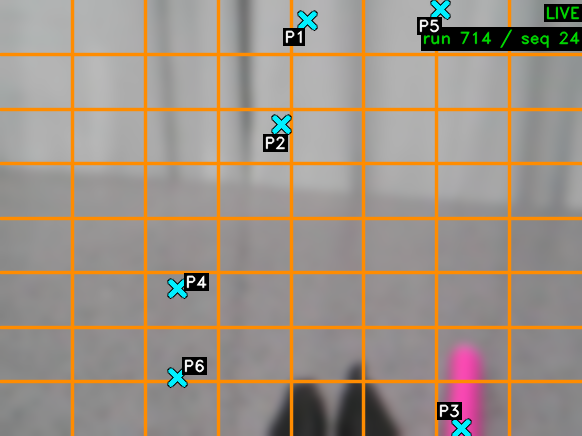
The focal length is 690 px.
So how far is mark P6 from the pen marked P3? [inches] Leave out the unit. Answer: 5.3
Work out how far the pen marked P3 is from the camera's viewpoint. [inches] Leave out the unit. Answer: 10.9
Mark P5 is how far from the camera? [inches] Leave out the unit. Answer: 24.5
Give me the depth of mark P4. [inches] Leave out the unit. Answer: 17.0
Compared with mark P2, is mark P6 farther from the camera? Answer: No
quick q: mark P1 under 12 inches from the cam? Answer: No
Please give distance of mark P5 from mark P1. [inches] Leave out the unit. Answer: 4.7
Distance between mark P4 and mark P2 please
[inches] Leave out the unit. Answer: 10.4
